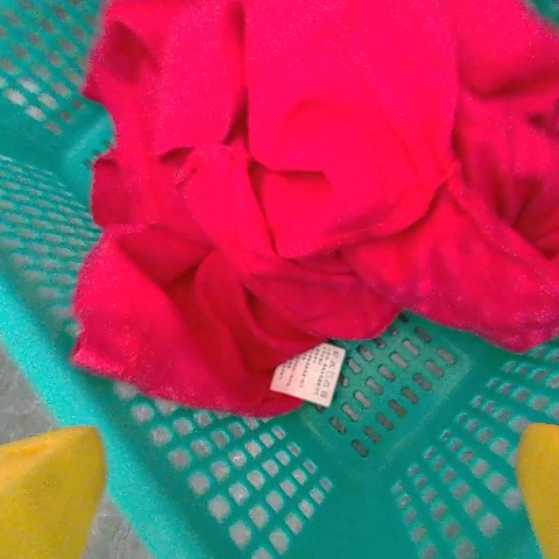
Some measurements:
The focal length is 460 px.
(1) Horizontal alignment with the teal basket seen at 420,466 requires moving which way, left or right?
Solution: The teal basket seen at 420,466? right.
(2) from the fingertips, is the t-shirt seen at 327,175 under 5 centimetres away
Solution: Nope
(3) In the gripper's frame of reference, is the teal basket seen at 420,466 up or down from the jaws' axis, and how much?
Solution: Move 3.5 inches down.
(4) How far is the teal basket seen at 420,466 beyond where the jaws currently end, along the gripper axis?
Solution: 2.9 inches.
